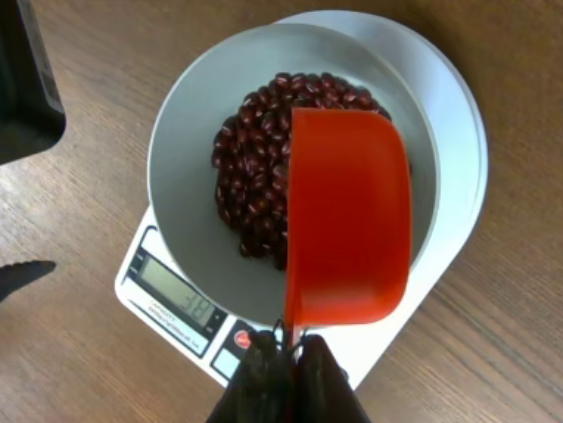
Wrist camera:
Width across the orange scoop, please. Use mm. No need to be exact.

26 millimeters, roughly.

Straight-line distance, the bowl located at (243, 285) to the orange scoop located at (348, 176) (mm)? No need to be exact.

Around 125 millimeters, point to point.

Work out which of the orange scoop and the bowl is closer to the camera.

The orange scoop is nearer.

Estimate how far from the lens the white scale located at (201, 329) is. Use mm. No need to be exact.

Close to 281 millimeters.

